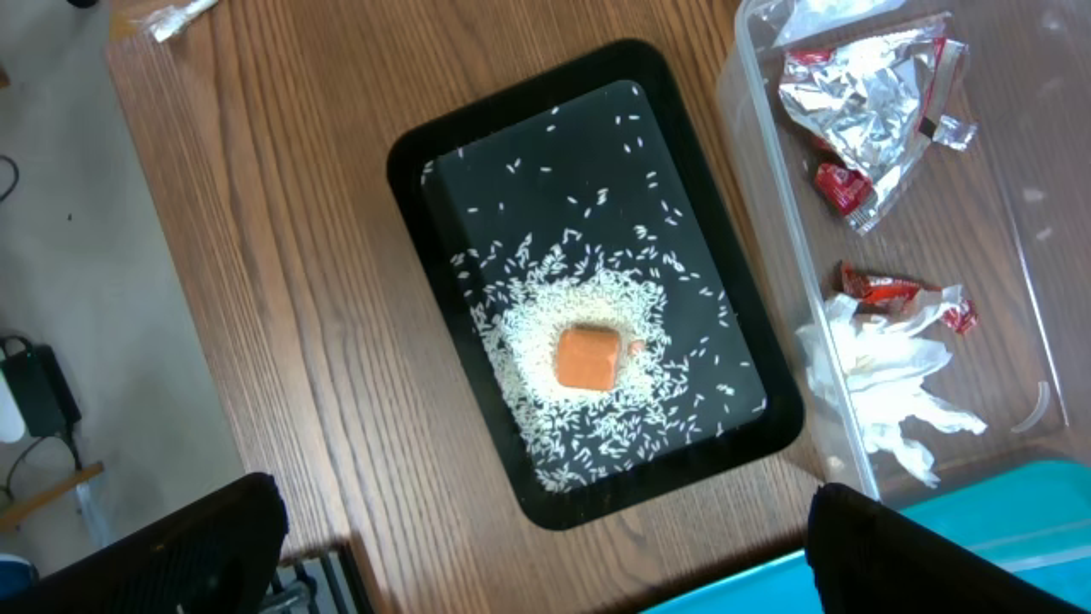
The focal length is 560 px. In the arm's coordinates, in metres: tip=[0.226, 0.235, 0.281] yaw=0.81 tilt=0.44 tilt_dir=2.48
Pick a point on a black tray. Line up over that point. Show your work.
Black tray: at (716, 461)
Where the gripper would land: (563, 354)
Gap right in the picture ≈ 0.104 m
Gap up in the picture ≈ -0.072 m
Picture right, in the arm's axes = (cos(yaw), sin(yaw)) = (cos(0.81), sin(0.81)) = (0.689, 0.724)
Picture up, in the arm's axes = (-sin(yaw), cos(yaw)) = (-0.724, 0.689)
Move = gap right × picture right + gap up × picture up = 0.104 × (0.689, 0.724) + (-0.072) × (-0.724, 0.689) = (0.124, 0.026) m
Goal = tip + move = (0.226, 0.235) + (0.124, 0.026) = (0.350, 0.261) m
Length of the move = √(0.124² + 0.026²) = 0.127 m
Lined up before the move (within 0.02 m)? 0.127 ≥ 0.02, so no
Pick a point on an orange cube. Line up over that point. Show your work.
Orange cube: at (587, 357)
Where the gripper would land: (563, 354)
Gap right in the picture ≈ 0.016 m
Gap up in the picture ≈ -0.002 m
Picture right, in the arm's axes = (cos(yaw), sin(yaw)) = (cos(0.81), sin(0.81)) = (0.689, 0.724)
Picture up, in the arm's axes = (-sin(yaw), cos(yaw)) = (-0.724, 0.689)
Move = gap right × picture right + gap up × picture up = 0.016 × (0.689, 0.724) + (-0.002) × (-0.724, 0.689) = (0.012, 0.010) m
Goal = tip + move = (0.226, 0.235) + (0.012, 0.010) = (0.238, 0.245) m
Length of the move = √(0.012² + 0.010²) = 0.016 m
Lined up before the move (within 0.02 m)? 0.016 < 0.02, so yes
